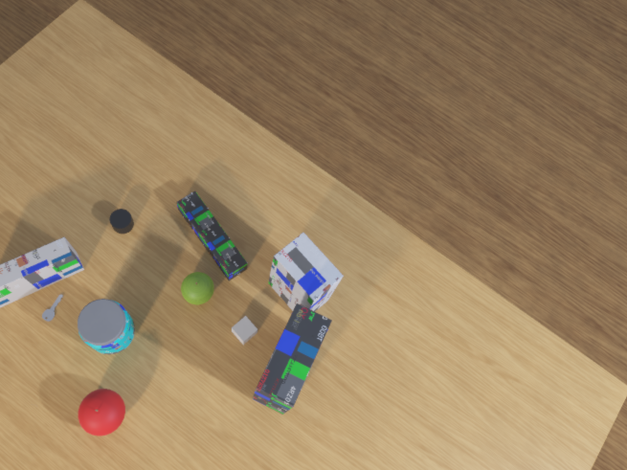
(1) Say whether the jar seen at (105,326) sits closer to the lens than point (128,203) does.
Solution: Yes.
(2) Report the depth value at the block seen at (244,330). (Unit: inches) A rough figure will do.
Solution: 42in.
(3) What distance separates the box seen at (303,275) from the camera? (Unit: inches) A rough figure will do.
Solution: 38in.
(4) closer one? point (45,285) / point (286,369)
Solution: Point (286,369).
(5) Who's closer to the camera, point (123,319) or point (125,80)?
Solution: Point (123,319).
